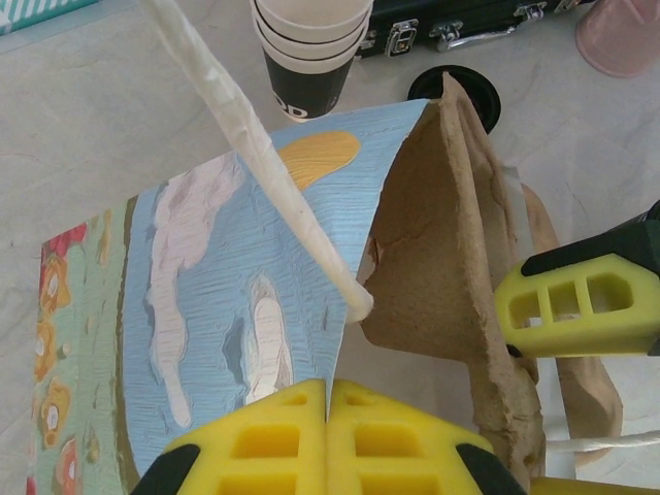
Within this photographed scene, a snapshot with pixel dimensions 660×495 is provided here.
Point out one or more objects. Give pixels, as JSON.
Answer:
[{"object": "bag", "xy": [238, 268]}]

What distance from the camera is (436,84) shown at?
406 millimetres

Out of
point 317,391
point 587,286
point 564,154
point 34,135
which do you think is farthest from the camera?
point 564,154

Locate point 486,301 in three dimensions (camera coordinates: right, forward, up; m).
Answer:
(0.047, 0.117, -0.015)

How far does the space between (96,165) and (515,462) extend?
40.1 centimetres

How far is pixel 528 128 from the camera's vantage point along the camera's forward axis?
419 millimetres

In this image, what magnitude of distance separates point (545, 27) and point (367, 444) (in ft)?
1.735

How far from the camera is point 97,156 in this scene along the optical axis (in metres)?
0.380

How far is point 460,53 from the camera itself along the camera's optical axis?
433mm

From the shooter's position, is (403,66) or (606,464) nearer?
(606,464)

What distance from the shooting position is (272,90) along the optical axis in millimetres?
382

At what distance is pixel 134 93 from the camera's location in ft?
1.301

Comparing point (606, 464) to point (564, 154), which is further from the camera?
point (564, 154)

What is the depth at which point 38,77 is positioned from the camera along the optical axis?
1.290ft

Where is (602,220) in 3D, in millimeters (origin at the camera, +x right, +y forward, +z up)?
(279, 401, 29)

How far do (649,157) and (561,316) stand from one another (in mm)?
418

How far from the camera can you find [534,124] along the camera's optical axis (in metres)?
0.420

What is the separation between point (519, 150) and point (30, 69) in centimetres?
49.5
